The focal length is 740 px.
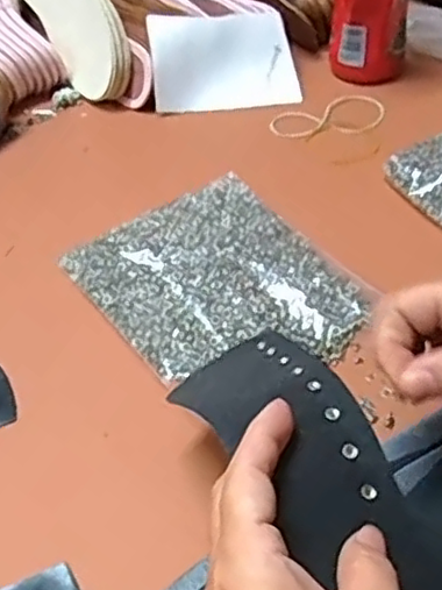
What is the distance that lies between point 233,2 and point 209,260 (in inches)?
11.59

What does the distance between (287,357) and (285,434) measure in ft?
0.244

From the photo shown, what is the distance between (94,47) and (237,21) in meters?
0.126

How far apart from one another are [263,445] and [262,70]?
0.454 m

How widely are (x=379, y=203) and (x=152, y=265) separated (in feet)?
0.639

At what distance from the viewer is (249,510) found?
0.248 meters

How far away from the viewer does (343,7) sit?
625 mm

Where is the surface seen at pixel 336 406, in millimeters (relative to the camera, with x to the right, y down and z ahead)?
(49, 47, 312)

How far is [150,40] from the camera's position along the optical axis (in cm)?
62.6

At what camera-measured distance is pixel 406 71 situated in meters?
0.662

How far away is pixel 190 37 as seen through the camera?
63.5cm

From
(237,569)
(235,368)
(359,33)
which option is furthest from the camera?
(359,33)

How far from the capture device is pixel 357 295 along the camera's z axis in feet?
1.569

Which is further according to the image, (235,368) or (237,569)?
(235,368)

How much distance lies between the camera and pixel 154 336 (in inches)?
18.13

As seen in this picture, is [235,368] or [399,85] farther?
[399,85]

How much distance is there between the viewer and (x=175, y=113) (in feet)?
2.103

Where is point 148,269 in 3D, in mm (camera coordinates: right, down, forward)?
(-48, -16, 491)

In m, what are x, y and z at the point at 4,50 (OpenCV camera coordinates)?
(-0.188, -0.211, 0.651)

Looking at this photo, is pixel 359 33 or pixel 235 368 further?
pixel 359 33

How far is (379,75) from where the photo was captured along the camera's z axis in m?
0.652

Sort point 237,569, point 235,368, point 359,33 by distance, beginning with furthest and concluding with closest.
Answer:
1. point 359,33
2. point 235,368
3. point 237,569

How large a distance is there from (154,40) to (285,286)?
27.4 centimetres
